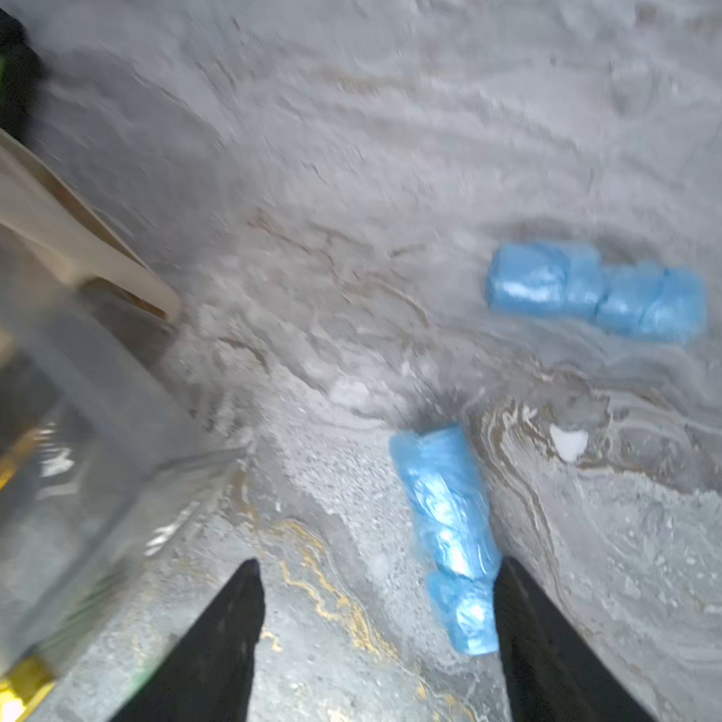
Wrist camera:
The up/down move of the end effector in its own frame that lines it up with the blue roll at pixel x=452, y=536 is 74 millimetres down.
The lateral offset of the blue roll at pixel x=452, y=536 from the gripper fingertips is 33 millimetres to the right.
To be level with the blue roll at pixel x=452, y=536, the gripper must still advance 76 millimetres.
